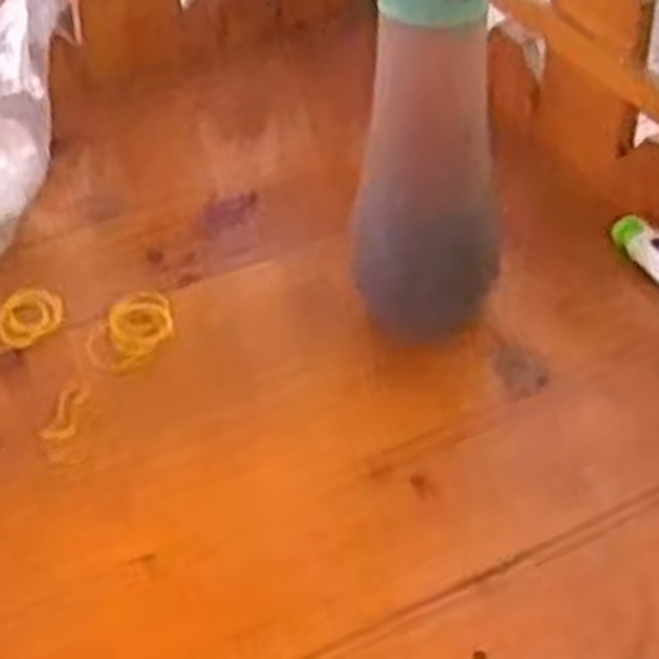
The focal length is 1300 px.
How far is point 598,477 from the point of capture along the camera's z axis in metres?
0.545

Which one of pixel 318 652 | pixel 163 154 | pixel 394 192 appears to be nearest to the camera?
pixel 318 652

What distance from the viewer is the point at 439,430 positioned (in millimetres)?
562

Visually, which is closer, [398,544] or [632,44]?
[398,544]

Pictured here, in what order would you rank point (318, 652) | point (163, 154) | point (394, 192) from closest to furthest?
1. point (318, 652)
2. point (394, 192)
3. point (163, 154)

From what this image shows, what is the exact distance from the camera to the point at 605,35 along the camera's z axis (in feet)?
2.019

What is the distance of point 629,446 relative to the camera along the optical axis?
1.826ft

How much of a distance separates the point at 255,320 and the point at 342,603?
0.165 metres

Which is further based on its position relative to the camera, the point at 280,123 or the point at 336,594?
the point at 280,123

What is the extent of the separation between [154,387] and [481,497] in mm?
153

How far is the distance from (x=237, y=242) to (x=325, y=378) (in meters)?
0.105

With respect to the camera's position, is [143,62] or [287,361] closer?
[287,361]

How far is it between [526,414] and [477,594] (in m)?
0.097

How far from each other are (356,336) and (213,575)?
14.5 cm

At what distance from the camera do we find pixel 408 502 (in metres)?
0.532

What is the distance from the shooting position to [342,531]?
20.64 inches

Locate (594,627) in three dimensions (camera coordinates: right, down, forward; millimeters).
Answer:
(97, 109, 497)

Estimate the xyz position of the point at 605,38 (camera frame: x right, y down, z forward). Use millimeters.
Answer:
(131, -138, 615)

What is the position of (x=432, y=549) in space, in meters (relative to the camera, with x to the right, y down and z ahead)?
(0.039, 0.085, 0.515)

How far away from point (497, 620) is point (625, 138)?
0.879ft

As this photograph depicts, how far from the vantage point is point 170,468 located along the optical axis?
0.550m

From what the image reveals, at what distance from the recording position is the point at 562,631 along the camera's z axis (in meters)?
0.495

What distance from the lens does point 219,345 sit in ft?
1.990
